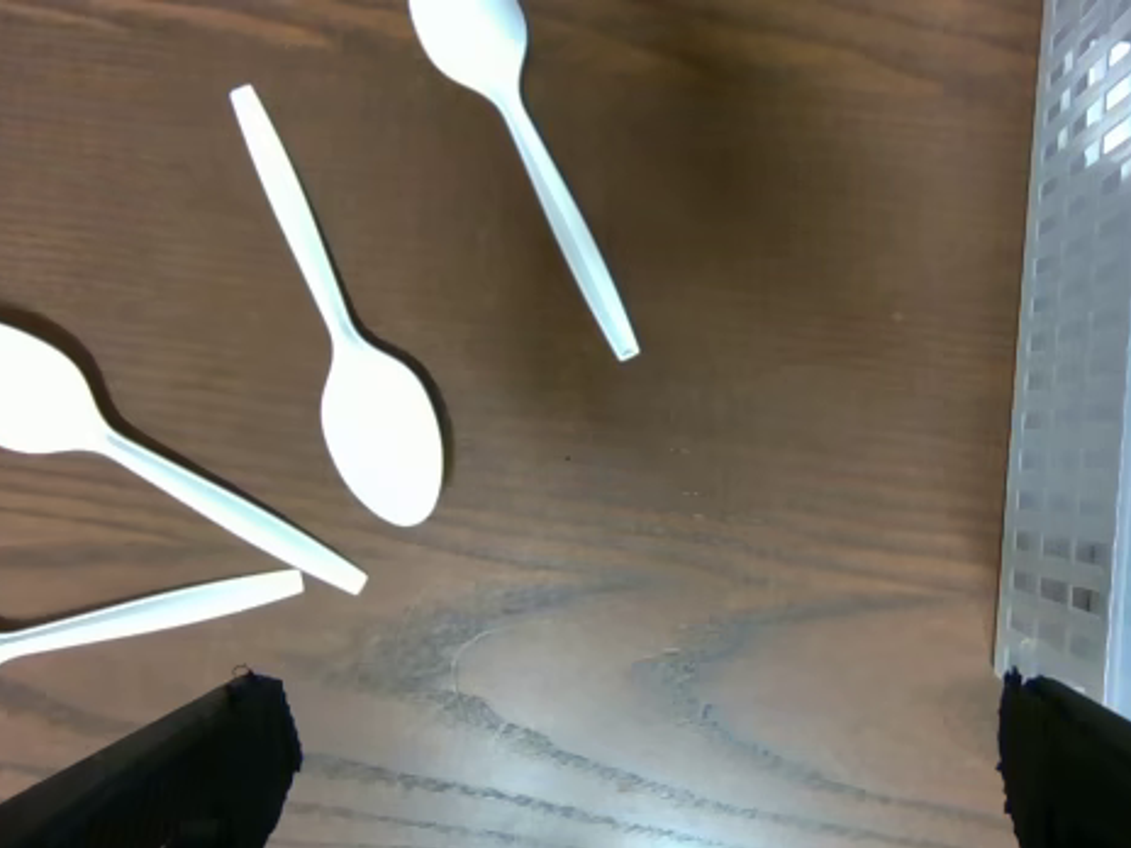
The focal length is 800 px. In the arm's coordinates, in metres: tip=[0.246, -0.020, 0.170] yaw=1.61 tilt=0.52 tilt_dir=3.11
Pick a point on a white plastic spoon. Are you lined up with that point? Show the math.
White plastic spoon: pixel (379, 413)
Going straight down, the gripper lands at: (616, 567)
Error right in the image ≈ -0.084 m
Error up in the image ≈ 0.053 m
Image right, in the arm's axes = (cos(yaw), sin(yaw)) = (cos(1.61), sin(1.61)) = (-0.039, 0.999)
Image up, in the arm's axes = (-sin(yaw), cos(yaw)) = (-0.999, -0.039)
Move = error right × image right + error up × image up = -0.084 × (-0.039, 0.999) + 0.053 × (-0.999, -0.039) = (-0.050, -0.086) m
Target = tip + move = (0.246, -0.020) + (-0.050, -0.086) = (0.196, -0.106) m
Length of the move = √((-0.050)² + (-0.086)²) = 0.099 m
Lined up (within 0.02 m)? 0.099 ≥ 0.02, so no
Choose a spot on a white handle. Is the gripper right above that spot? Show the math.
White handle: pixel (210, 500)
Going straight down, the gripper lands at: (616, 567)
Error right in the image ≈ -0.142 m
Error up in the image ≈ 0.023 m
Image right, in the arm's axes = (cos(yaw), sin(yaw)) = (cos(1.61), sin(1.61)) = (-0.039, 0.999)
Image up, in the arm's axes = (-sin(yaw), cos(yaw)) = (-0.999, -0.039)
Move = error right × image right + error up × image up = -0.142 × (-0.039, 0.999) + 0.023 × (-0.999, -0.039) = (-0.017, -0.143) m
Target = tip + move = (0.246, -0.020) + (-0.017, -0.143) = (0.229, -0.163) m
Length of the move = √((-0.017)² + (-0.143)²) = 0.144 m
Lined up (within 0.02 m)? 0.144 ≥ 0.02, so no
